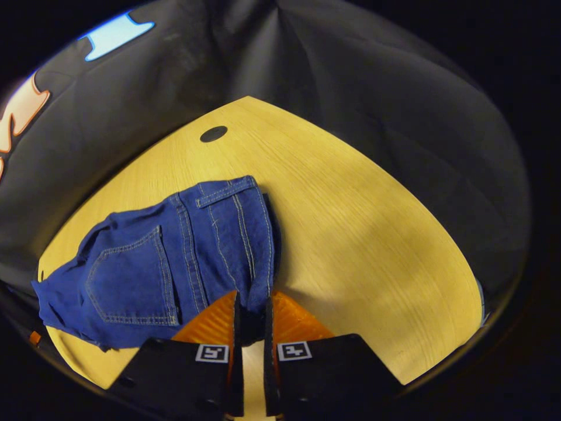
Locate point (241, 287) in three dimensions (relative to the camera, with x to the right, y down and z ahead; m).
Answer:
(-0.028, 0.066, 0.129)

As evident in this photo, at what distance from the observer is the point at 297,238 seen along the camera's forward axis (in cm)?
15.5

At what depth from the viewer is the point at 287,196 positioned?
178 mm

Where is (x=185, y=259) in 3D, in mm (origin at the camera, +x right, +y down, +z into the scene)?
(-85, 51, 149)

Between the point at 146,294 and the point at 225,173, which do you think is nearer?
the point at 146,294

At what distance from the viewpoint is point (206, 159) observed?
0.233 meters

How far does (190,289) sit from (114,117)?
0.352 meters

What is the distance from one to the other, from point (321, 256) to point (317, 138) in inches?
6.42

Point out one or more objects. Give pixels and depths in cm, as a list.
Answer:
- jeans (169, 263): 14.9 cm

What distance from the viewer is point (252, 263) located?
14.0cm

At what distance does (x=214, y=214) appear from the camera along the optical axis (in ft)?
0.551

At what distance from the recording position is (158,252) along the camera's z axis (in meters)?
0.156

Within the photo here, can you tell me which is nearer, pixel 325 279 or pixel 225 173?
pixel 325 279

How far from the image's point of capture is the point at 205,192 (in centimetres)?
18.0

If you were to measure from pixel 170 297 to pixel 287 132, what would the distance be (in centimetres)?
25.9

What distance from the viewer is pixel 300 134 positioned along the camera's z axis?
0.228 meters

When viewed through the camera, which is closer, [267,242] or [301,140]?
[267,242]

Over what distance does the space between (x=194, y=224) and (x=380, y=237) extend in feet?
0.561
